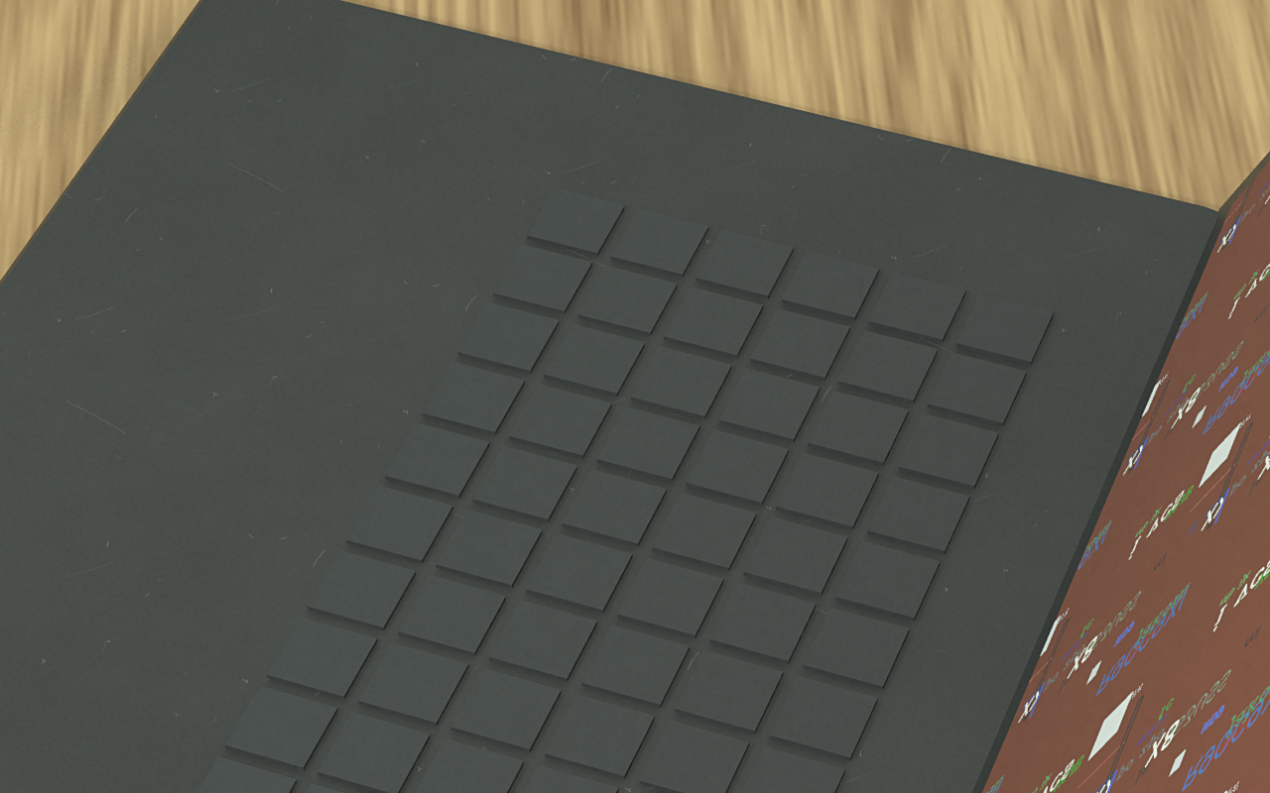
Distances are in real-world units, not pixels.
If I drew a straight line from the spot at pixel (38, 758) to the spot at pixel (472, 635), how long would it be?
=> 8.6 centimeters
What is the distance between the camera and the spot at pixel (772, 756)?
=> 82.2 centimeters
Tell me how far into the scene the spot at pixel (608, 393) sits, measured from the camera.
=> 89.3 centimeters
Check whether the distance from the camera to the spot at pixel (362, 393) is below 60 centimeters.
=> nope
What's the distance to the spot at pixel (38, 758) from the camera position?
=> 82.5 centimeters
Along the viewing direction, how far away is the spot at pixel (472, 635)?
=> 84.5 centimeters
How far off is the spot at pixel (323, 494) from whoever took this picture?
=> 87.4 centimeters
